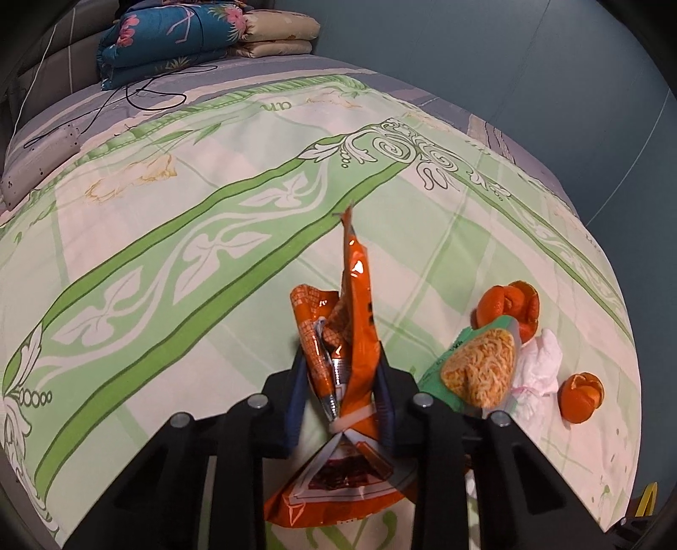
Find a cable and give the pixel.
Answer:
(140, 93)

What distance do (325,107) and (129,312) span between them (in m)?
0.408

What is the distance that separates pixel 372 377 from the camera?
103 mm

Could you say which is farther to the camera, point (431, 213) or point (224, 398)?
point (431, 213)

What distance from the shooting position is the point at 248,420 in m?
0.068

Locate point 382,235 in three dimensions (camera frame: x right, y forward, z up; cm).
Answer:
(3.6, 21.0, 4.3)

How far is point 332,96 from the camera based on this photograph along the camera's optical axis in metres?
0.402

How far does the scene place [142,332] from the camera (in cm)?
11.4

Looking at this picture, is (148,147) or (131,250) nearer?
(131,250)

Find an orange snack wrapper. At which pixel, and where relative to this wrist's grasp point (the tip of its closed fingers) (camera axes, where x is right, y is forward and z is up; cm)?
(353, 313), offset (0.6, -2.7, 2.5)

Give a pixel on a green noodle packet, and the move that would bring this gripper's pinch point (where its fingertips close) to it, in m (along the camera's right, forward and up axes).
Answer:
(478,372), offset (0.064, -0.028, -0.004)

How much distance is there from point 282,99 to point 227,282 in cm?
37.0

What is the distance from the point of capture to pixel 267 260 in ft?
0.556

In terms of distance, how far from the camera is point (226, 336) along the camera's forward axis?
132 millimetres

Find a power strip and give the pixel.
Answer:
(38, 160)

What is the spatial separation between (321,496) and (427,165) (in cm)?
36.1

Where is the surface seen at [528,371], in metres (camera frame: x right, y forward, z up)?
(0.130, 0.137, -0.057)

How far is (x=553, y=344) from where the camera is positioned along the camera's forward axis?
0.149 metres

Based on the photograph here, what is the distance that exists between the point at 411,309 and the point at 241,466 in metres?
0.147

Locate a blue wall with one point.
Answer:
(528,63)

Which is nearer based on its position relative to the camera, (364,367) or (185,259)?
(364,367)

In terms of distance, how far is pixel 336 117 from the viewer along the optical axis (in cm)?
33.8
